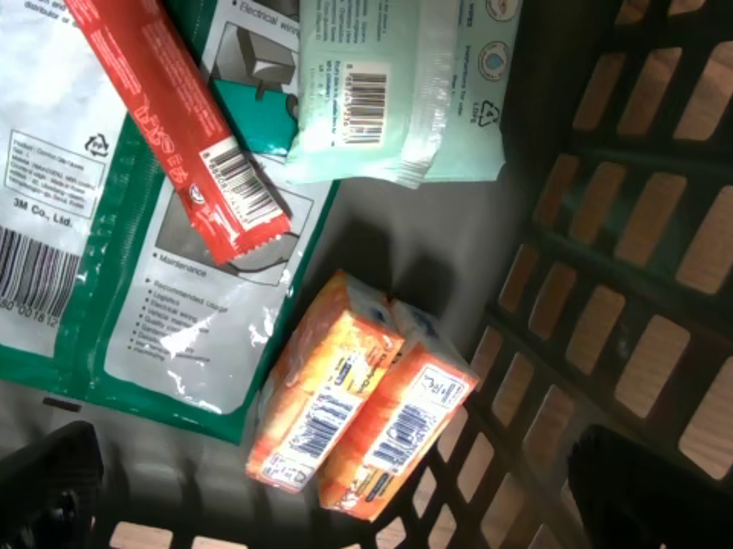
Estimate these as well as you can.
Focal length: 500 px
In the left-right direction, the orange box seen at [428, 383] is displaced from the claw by 1.4 in to the right.
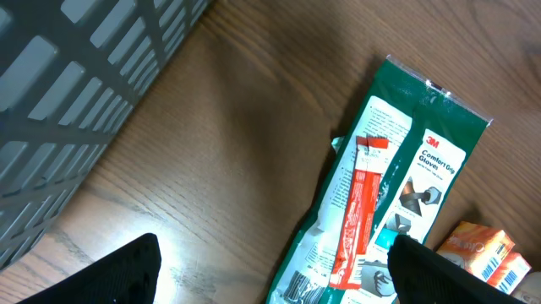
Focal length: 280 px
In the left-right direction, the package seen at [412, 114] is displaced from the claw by 5.5 in to the right.
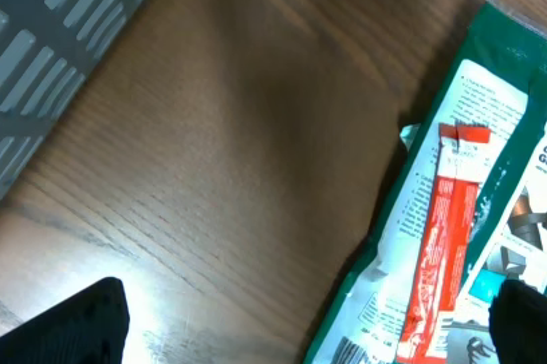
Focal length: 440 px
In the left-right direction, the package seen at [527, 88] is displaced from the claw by 5.5 in to the right.
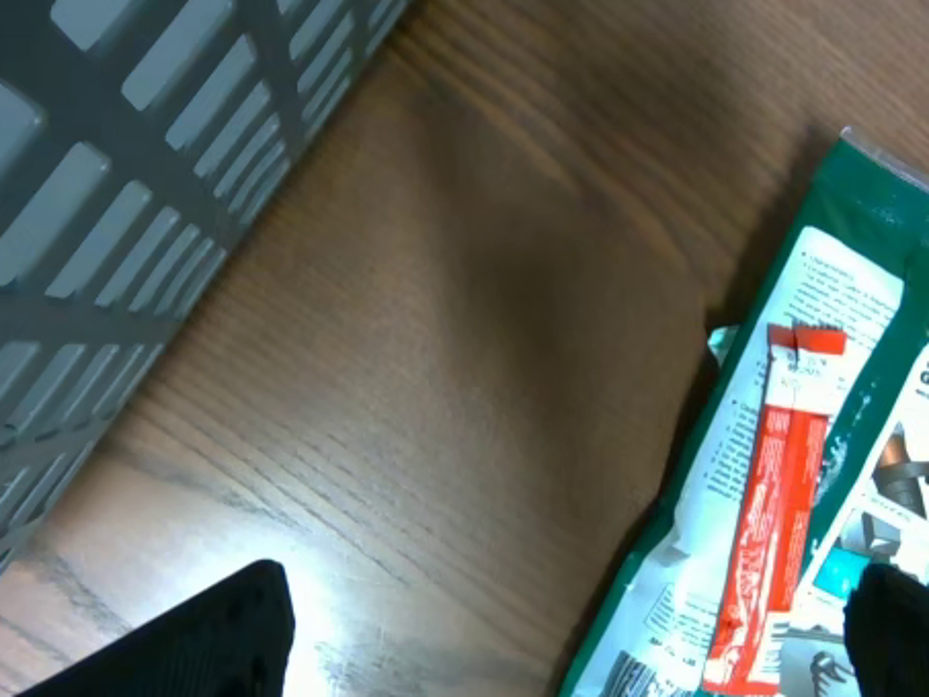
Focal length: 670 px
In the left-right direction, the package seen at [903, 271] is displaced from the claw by 5.5 in to the right.
